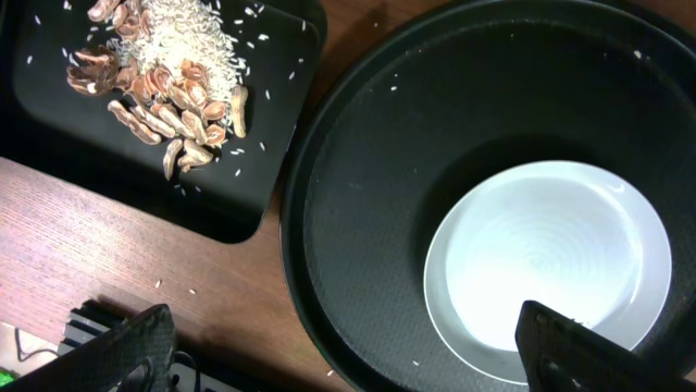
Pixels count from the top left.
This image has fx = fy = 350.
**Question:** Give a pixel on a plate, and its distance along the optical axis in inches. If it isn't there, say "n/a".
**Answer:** (549,271), 11.6 inches

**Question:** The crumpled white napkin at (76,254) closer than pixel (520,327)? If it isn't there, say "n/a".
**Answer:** n/a

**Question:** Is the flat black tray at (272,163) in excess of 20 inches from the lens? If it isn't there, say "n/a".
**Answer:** No.

